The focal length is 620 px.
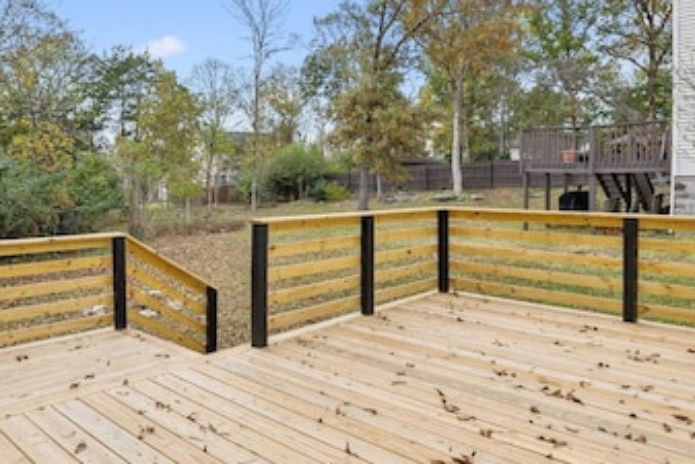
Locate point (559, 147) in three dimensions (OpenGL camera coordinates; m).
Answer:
(4.34, 1.78, -12.89)

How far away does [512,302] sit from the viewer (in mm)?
5673

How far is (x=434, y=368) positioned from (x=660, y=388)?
49.1 inches

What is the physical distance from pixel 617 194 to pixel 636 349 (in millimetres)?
10551

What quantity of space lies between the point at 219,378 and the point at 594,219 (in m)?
3.26

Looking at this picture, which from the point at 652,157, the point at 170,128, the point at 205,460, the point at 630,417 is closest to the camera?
the point at 205,460

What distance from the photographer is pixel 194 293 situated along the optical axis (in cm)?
652

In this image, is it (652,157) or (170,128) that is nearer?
(652,157)

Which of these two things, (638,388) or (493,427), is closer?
(493,427)

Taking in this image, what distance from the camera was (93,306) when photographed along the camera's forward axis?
15.7 feet

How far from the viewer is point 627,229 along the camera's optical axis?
494 cm

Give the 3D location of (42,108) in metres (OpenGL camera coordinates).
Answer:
(-6.08, 2.47, -11.76)

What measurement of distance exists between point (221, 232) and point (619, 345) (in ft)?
35.2

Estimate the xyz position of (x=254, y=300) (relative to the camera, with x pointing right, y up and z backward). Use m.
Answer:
(-0.66, -0.47, -4.35)

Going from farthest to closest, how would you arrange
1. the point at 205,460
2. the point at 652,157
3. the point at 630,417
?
the point at 652,157 > the point at 630,417 > the point at 205,460

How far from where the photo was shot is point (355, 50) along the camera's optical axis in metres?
14.2

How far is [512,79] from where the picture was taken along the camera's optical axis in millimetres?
26377

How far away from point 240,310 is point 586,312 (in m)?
4.65

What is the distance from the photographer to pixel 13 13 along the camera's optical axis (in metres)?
9.71

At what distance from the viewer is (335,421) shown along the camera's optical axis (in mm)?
3100

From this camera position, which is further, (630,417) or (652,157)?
(652,157)

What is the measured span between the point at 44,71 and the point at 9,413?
35.0 ft

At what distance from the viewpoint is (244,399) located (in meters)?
3.39
